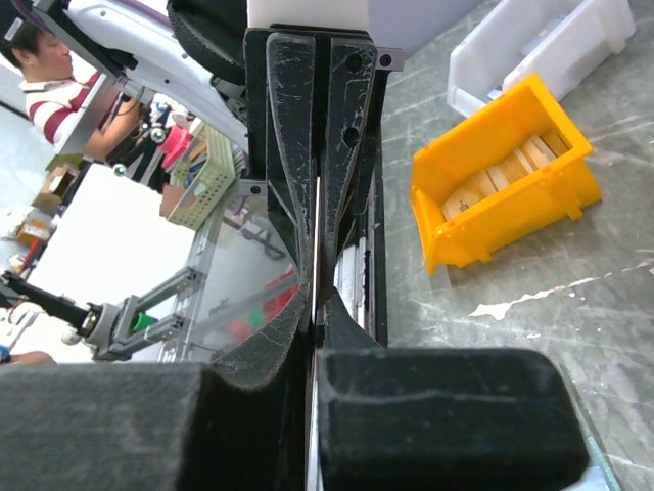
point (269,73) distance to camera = 0.180 meters
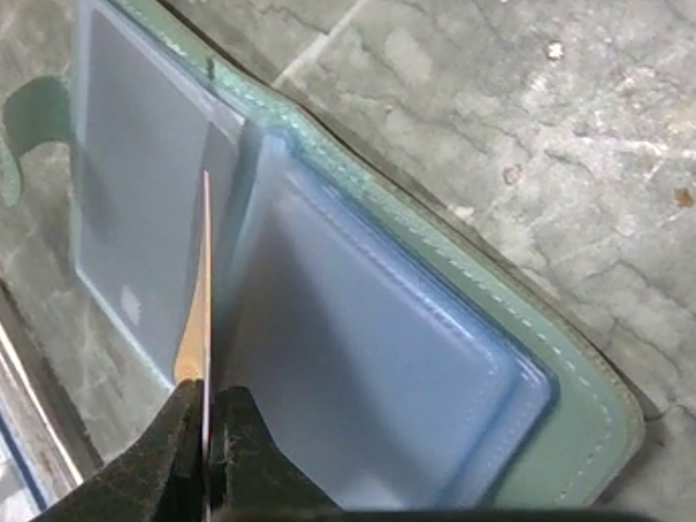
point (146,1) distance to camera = 0.169 meters
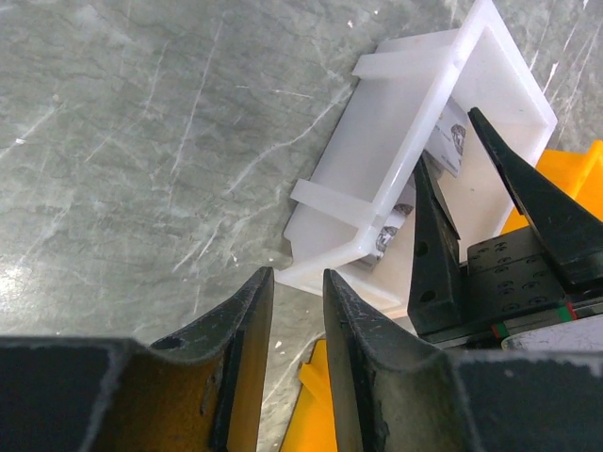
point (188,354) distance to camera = 0.063 meters
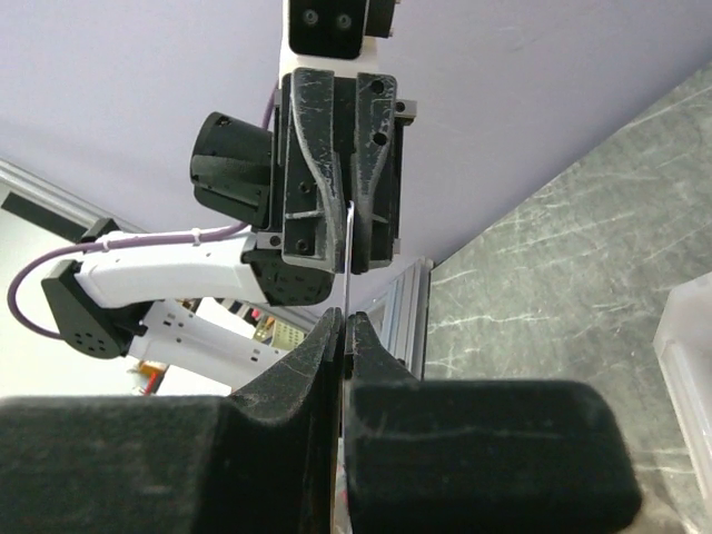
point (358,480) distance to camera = 0.035 meters
